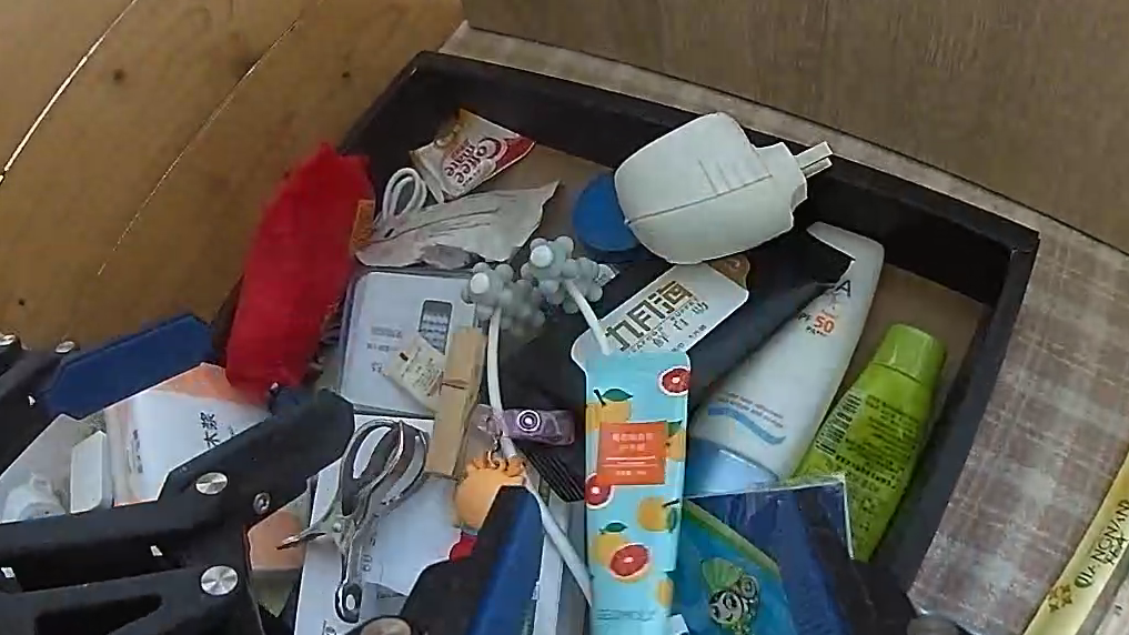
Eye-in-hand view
Input: Does the red pouch seen at column 286, row 265 need to move down or up in the image so that it reaches the green bottle seen at column 877, row 431?
A) down
B) up
Output: A)
Input: In relation to the green bottle seen at column 877, row 431, is the red pouch seen at column 286, row 265 right or left in the image?
A) right
B) left
Output: B)
Input: Is the white plug adapter seen at column 706, row 192 less wide than 100mm?
A) No
B) Yes
Output: B)
Input: in the image, relative to the green bottle seen at column 877, row 431, is the white plug adapter seen at column 706, row 192 left or right?
A) left
B) right
Output: A)
